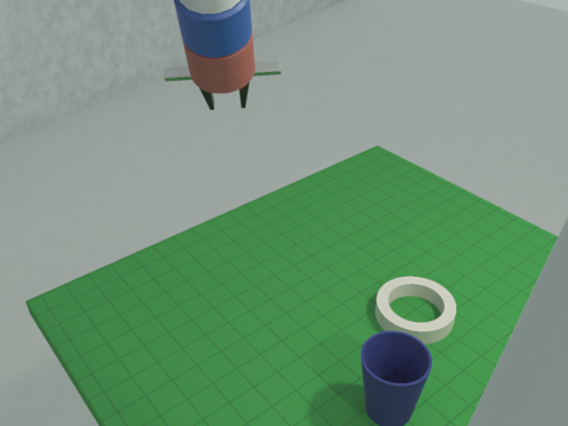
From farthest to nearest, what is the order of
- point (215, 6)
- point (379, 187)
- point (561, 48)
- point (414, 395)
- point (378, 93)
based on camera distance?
1. point (561, 48)
2. point (378, 93)
3. point (379, 187)
4. point (414, 395)
5. point (215, 6)

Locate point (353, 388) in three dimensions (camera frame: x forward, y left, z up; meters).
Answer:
(0.707, -0.085, -0.214)

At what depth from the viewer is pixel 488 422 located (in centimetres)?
22.9

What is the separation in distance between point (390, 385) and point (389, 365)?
0.266 ft

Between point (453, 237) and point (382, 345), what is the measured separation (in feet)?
1.128

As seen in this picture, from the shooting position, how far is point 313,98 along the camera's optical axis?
3504 millimetres

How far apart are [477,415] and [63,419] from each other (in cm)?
170.1

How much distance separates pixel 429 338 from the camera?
757mm

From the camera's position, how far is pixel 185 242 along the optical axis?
0.946m

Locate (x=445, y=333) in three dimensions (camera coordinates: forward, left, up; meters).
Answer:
(0.768, -0.214, -0.159)

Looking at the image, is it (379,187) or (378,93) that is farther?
(378,93)

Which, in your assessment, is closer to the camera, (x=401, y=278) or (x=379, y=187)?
(x=401, y=278)

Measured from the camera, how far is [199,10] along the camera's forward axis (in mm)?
494

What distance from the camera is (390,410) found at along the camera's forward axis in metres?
0.634

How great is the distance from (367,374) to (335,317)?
188mm

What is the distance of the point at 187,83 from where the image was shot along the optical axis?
3.719 metres

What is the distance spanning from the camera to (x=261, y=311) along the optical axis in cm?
81.5

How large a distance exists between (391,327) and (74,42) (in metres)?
2.992

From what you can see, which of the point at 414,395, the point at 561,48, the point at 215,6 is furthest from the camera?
the point at 561,48

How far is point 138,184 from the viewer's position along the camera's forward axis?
2741 millimetres

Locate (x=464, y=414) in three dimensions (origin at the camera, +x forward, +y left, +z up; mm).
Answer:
(674, -210, -235)

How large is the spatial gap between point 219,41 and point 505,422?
0.404 m

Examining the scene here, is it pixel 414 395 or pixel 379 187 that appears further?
pixel 379 187
